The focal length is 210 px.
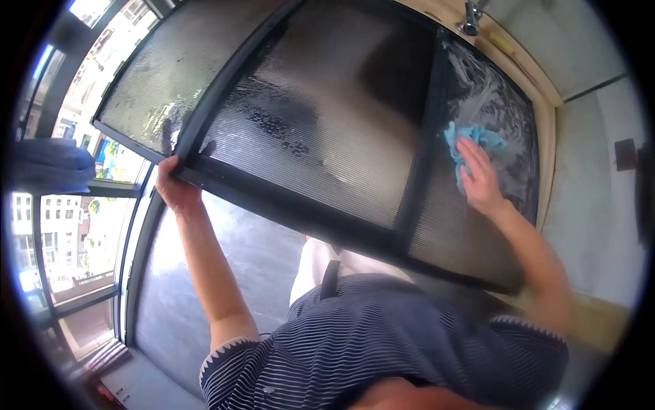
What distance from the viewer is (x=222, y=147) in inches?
10.43

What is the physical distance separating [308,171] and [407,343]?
24.0cm

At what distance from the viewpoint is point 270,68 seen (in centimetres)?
28.2

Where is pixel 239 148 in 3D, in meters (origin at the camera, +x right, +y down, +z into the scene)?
(-0.127, -0.069, 0.266)

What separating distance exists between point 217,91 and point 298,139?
15.0cm

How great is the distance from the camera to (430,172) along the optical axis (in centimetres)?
28.9

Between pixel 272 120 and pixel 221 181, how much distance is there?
0.110 meters

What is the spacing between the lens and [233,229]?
122.8 centimetres

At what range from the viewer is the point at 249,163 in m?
0.265

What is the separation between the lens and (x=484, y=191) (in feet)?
0.883

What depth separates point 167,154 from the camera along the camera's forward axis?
24.0cm

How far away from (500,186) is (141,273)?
6.941 ft

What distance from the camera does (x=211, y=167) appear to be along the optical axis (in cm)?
25.5

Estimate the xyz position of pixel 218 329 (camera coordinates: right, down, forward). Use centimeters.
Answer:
(-16.7, 19.5, 23.5)

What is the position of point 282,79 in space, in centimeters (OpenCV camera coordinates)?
(-7.4, -18.2, 28.1)

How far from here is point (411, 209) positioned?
0.278 metres
